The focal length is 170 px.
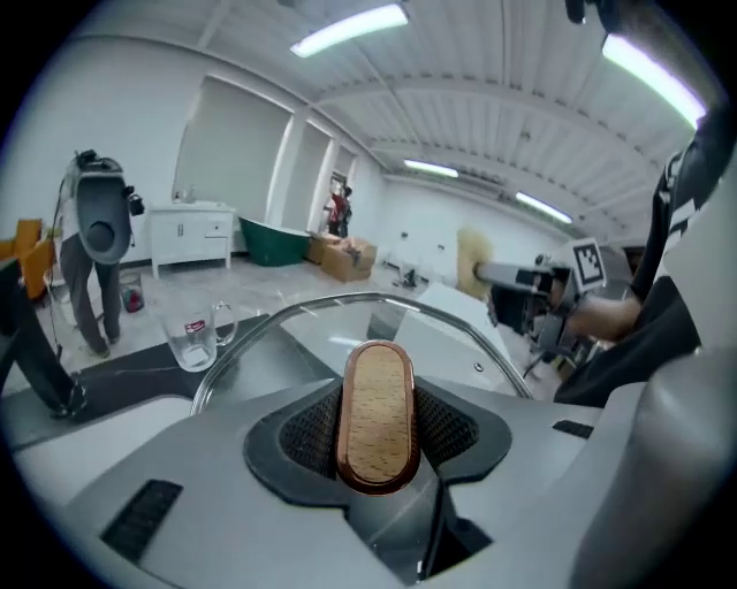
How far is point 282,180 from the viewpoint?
2473 mm

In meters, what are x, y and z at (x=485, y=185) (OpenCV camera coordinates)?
(2.563, -2.499, 3.291)

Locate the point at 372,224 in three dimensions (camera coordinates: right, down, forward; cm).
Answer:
(-7.7, -209.1, 514.7)

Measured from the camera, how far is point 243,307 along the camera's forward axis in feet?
4.650

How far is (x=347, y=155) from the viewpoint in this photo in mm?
3356

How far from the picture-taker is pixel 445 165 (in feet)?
11.078

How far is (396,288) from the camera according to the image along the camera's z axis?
139.51 inches

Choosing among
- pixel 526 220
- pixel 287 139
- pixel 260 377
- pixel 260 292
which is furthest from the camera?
pixel 526 220

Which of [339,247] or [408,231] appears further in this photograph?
[408,231]

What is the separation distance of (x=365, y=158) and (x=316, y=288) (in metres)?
3.576

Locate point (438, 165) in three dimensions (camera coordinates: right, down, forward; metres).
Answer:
(1.275, -2.594, 2.960)

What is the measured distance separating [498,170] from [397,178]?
273.2cm

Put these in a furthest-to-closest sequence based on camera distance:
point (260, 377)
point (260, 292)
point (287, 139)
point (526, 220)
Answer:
1. point (526, 220)
2. point (287, 139)
3. point (260, 292)
4. point (260, 377)

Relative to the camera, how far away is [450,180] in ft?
12.115

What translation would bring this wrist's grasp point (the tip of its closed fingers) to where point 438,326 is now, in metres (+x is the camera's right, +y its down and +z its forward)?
(0.389, 0.157, 0.944)

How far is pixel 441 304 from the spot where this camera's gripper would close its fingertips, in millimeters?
1498

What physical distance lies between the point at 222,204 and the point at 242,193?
1.307 feet

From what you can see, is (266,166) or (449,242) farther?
(449,242)

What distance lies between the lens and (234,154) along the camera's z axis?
169.4cm

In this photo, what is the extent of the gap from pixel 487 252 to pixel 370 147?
445.1cm

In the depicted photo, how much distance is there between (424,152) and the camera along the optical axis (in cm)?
283.3

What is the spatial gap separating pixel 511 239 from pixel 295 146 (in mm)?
5092

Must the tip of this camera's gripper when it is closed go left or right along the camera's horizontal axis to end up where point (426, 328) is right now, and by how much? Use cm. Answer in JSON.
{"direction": "right", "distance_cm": 32.2}

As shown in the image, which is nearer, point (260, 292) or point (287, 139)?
point (260, 292)

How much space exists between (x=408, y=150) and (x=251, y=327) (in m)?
4.100

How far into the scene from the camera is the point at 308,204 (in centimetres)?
324.6

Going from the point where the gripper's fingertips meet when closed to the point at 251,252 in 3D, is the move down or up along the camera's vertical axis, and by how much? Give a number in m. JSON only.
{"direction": "up", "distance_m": 0.651}
